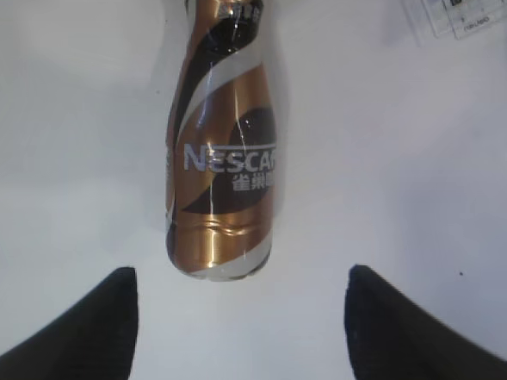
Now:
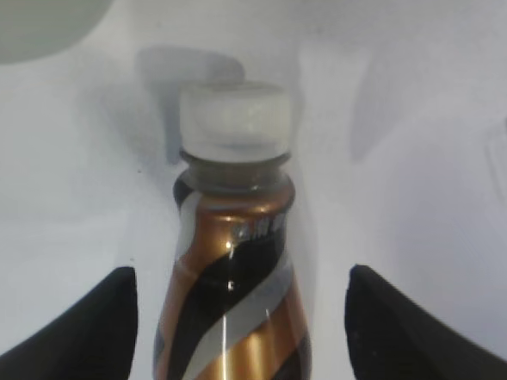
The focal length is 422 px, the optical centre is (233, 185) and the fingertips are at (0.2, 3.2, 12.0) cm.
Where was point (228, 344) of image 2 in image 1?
[211, 86]
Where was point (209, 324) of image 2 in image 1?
[201, 76]
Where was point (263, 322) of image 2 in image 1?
[237, 77]
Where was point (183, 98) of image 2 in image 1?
out of view
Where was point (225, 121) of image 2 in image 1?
out of view
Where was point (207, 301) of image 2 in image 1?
[200, 59]
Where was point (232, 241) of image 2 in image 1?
[217, 16]
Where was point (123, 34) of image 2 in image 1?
out of view
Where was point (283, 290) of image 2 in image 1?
[253, 65]
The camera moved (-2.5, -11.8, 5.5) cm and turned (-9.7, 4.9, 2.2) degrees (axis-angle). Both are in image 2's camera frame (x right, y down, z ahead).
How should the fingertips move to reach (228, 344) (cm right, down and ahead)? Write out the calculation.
In image 1: (211, 86)
Lens distortion: small
Corrected for the turn = (211, 86) rotated by (9.7, -4.9, -2.2) degrees = (167, 7)
Shift in y = 7 - 344 = -337 px
Pixels from centre = 7 - 185 = -178 px
Depth = (focal length × move down - pixels from centre × move ahead) / shift = (422 × (-11.8) - (-178) × 5.5) / (-337) = (-4979.6 - (-979)) / (-337) = -4000.6 / (-337) = 11.9 cm
Right of the camera = (x - centre x) × depth / focal length = (228 - 233) × 11.9 / 422 = -0.1 cm
Down from the camera = (y - centre y) × depth / focal length = (344 - 185) × 11.9 / 422 = 4.5 cm
Offset = (right, down, depth) - fingertips = (-0.1, 4.5, 11.9) - (0.2, 3.2, 12.0) = (-0.3, 1.3, -0.1) cm
Is that point where the fingertips would close? maybe
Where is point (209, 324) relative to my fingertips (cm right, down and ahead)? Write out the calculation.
In image 1: (201, 76)
Lens distortion: small
Corrected for the turn = (201, 76) rotated by (9.7, -4.9, -2.2) degrees = (155, -4)
Shift in y = -4 - 324 = -328 px
Pixels from centre = -4 - 185 = -189 px
Depth = (focal length × move down - pixels from centre × move ahead) / shift = (422 × (-11.8) - (-189) × 5.5) / (-328) = (-4979.6 - (-1039.5)) / (-328) = -3940.1 / (-328) = 12.0 cm
Right of the camera = (x - centre x) × depth / focal length = (209 - 233) × 12.0 / 422 = -0.7 cm
Down from the camera = (y - centre y) × depth / focal length = (324 - 185) × 12.0 / 422 = 4.0 cm
Offset = (right, down, depth) - fingertips = (-0.7, 4.0, 12.0) - (0.2, 3.2, 12.0) = (-0.9, 0.8, 0.0) cm
Is that point where the fingertips would close? yes
